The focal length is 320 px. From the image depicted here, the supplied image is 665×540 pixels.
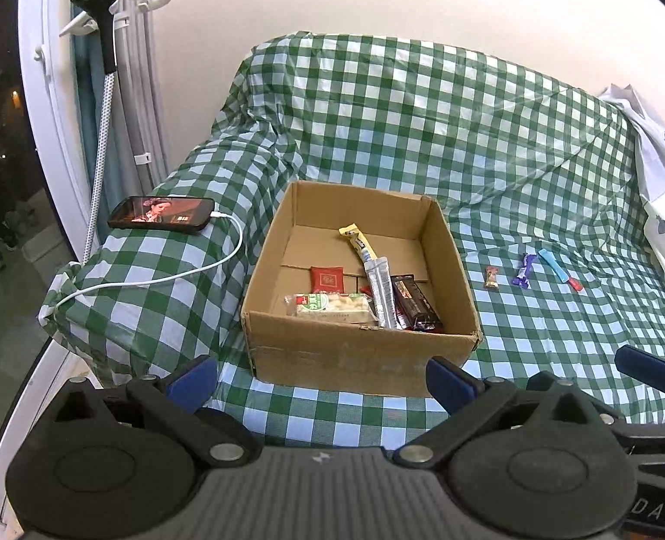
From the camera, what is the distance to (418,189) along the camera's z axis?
2.539ft

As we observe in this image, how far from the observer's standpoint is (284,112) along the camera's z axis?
2.402 ft

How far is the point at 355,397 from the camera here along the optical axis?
1.334 feet

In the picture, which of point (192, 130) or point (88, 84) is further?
point (192, 130)

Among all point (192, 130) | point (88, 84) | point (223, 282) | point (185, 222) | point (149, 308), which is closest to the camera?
point (149, 308)

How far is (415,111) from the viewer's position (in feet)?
2.323

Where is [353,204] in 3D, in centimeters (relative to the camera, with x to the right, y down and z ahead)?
(4.2, -12.7, 61.4)

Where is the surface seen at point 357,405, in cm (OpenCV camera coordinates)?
(3.4, 17.9, 40.0)

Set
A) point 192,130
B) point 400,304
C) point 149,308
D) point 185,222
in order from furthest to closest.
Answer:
point 192,130 → point 400,304 → point 185,222 → point 149,308

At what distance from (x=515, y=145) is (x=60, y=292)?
97.7 centimetres

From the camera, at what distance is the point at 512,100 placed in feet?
2.178

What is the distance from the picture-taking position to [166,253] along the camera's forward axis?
37.2 centimetres

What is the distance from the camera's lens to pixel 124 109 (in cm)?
64.3

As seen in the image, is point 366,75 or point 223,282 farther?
point 366,75

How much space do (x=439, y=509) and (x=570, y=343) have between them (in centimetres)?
62.9

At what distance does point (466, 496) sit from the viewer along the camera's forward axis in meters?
0.043

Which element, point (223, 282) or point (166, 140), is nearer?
point (223, 282)

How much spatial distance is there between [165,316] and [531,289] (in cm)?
67.4

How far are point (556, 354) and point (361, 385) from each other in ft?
1.217

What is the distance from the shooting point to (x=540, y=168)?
2.322 feet

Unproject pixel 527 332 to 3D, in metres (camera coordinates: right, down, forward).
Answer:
(0.358, 0.112, 0.505)

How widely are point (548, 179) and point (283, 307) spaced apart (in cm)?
79.2

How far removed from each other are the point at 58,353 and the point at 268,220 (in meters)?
0.900
